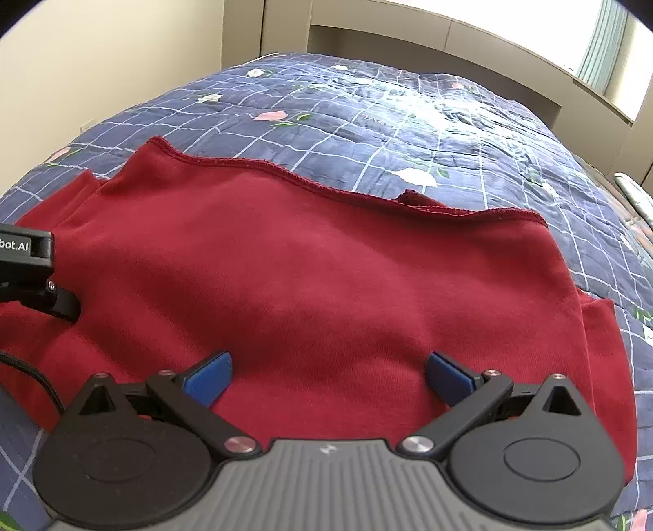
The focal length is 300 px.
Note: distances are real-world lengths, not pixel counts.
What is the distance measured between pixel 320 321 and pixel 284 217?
0.305ft

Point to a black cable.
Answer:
[37,376]

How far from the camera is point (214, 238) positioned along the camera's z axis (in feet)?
0.613

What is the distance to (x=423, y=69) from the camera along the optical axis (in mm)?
1376

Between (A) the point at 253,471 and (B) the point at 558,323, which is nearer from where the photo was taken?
(A) the point at 253,471

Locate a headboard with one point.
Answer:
(449, 45)

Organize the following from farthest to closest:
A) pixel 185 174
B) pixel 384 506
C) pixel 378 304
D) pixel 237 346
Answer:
pixel 185 174 > pixel 378 304 > pixel 237 346 > pixel 384 506

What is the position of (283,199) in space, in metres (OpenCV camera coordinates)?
(-0.036, -0.065, 0.225)

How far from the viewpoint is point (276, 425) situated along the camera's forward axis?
12.6 cm

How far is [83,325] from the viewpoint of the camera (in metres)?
0.136

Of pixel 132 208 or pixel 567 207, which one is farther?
pixel 567 207

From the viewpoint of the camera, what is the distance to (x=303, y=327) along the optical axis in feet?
0.516

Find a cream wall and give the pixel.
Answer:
[102, 61]

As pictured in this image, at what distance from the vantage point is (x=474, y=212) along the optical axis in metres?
0.217

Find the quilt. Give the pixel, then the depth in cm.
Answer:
(388, 123), 42.9 cm

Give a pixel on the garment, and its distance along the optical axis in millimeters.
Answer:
(327, 278), 183 millimeters

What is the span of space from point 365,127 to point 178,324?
1.243ft

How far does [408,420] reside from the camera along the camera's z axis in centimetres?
13.0

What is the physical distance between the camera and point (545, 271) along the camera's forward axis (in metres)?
0.180

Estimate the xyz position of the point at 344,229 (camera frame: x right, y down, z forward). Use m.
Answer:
(0.010, -0.040, 0.220)

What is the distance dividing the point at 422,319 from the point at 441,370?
0.053 m

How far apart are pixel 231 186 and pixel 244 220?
1.68 inches
